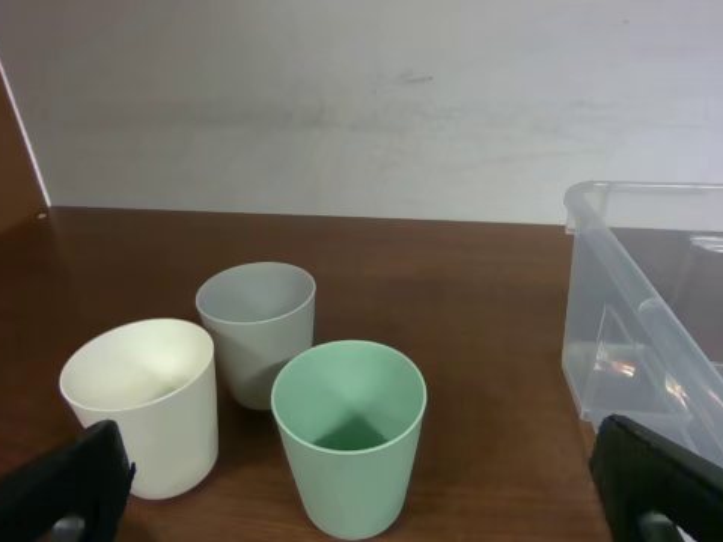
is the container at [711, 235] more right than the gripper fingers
yes
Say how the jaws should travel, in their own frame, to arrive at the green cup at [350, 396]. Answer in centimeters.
left by 0.9 centimeters / down by 12.0 centimeters / forward by 15.5 centimeters
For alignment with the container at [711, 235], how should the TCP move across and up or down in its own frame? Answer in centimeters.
right by 24.4 centimeters / down by 5.5 centimeters
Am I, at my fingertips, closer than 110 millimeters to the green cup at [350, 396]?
no
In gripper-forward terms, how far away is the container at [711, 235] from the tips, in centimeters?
~24.9 centimeters
